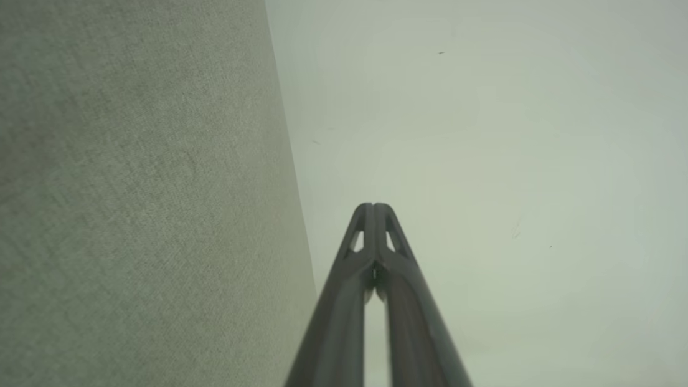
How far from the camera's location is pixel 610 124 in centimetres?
48.7

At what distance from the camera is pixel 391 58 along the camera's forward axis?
1.657 feet

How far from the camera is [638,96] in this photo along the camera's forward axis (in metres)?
0.462

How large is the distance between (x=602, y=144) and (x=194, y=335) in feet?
2.188

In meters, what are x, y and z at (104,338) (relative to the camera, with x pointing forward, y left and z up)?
(0.147, 0.119, -0.072)

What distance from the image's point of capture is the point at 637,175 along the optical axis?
1.675ft

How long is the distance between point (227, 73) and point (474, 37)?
0.400 meters

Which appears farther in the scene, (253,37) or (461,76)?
(461,76)

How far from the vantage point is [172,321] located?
19.1 centimetres

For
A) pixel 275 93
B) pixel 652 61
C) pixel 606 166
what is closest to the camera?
pixel 275 93

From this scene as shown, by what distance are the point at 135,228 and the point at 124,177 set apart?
0.092ft

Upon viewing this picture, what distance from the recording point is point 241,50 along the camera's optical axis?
27.9 centimetres

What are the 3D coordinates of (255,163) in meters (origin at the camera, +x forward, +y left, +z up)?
(0.312, 0.089, 0.030)

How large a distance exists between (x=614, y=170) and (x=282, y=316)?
63.1 cm

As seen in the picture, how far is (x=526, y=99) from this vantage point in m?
0.490

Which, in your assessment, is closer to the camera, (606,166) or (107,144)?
(107,144)

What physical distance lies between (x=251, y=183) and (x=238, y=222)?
0.045 metres

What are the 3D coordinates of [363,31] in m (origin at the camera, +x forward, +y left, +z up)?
(0.506, -0.034, 0.271)

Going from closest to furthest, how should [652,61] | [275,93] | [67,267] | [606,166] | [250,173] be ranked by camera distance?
[67,267], [250,173], [275,93], [652,61], [606,166]

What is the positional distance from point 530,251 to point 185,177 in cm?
66.7

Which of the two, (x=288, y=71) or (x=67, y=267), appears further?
(x=288, y=71)

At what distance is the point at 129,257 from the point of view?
0.160 m

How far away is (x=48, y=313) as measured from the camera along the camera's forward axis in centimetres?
12.3
